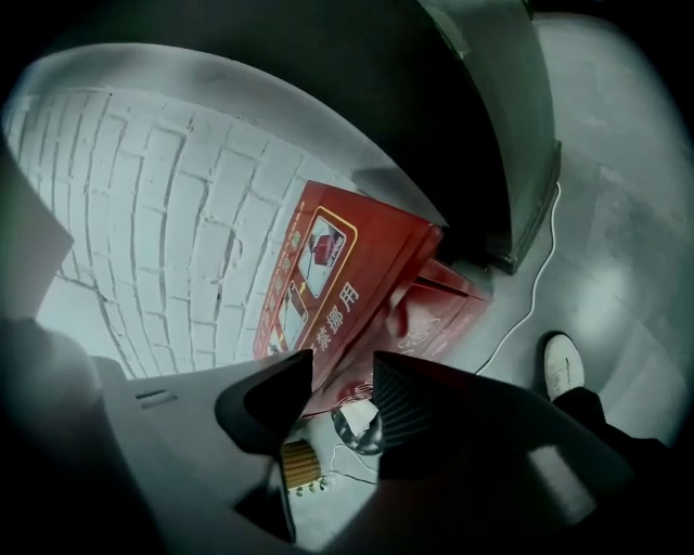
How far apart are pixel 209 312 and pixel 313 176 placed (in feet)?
1.167

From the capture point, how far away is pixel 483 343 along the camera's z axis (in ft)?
1.496

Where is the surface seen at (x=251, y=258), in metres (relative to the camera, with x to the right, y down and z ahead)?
(-0.179, -0.031, 0.277)

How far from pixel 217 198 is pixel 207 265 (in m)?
0.123

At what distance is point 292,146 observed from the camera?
0.202 m

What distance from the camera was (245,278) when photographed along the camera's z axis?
0.961ft

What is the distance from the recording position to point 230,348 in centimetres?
38.0

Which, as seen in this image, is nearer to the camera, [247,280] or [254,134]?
[254,134]

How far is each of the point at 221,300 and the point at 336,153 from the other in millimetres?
358

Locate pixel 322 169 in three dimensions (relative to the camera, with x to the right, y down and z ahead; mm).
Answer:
(-41, -171, 238)

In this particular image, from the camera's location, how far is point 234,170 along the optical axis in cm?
18.9

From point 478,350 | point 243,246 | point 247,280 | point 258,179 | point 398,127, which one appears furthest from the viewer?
point 478,350

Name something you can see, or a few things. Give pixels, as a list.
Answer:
- lid (347,272)
- dark pillar (487,129)
- shoe (561,363)

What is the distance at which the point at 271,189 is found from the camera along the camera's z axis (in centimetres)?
22.8

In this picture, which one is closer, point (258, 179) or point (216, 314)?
point (258, 179)

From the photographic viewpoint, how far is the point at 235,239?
0.809ft

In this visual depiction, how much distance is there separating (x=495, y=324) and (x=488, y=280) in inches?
6.00

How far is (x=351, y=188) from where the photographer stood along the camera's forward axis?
27.3cm
